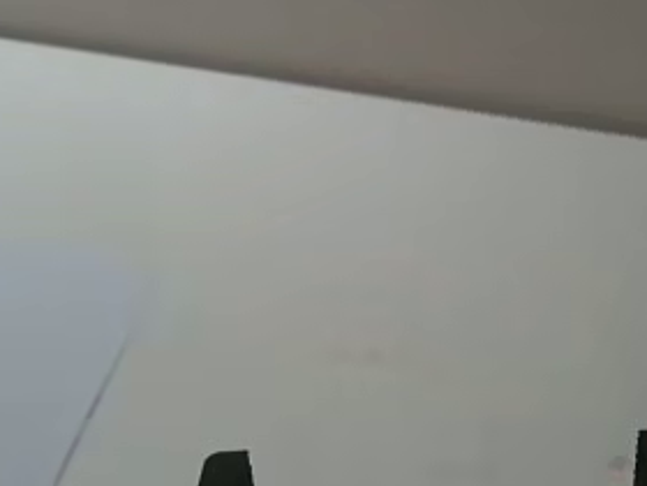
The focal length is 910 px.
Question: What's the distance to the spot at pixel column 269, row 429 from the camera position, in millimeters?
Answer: Approximately 316 mm.

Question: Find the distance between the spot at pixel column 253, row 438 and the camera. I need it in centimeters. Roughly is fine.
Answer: Maybe 31 cm.

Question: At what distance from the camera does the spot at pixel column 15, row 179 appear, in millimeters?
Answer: Maybe 402 mm.

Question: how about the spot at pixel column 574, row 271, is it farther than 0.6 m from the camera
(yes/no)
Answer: No

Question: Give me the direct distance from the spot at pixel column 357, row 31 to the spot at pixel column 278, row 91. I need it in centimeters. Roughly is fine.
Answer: The distance is about 5 cm.

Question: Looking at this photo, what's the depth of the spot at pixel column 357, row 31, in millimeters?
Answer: About 484 mm.

